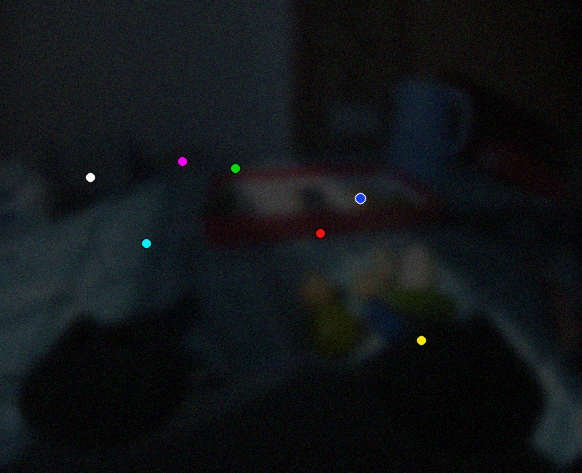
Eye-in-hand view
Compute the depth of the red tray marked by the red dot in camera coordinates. 29.6 cm
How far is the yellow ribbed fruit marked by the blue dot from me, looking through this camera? 35.6 cm
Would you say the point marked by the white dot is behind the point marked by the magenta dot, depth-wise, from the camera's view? nope
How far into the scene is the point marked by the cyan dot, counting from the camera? 28.9 cm
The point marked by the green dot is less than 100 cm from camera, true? yep
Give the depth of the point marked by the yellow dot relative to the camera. 7.5 cm
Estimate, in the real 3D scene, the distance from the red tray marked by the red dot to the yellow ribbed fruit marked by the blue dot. 9.9 cm
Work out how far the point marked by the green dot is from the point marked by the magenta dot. 16.7 cm
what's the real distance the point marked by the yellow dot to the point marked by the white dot 58.6 cm
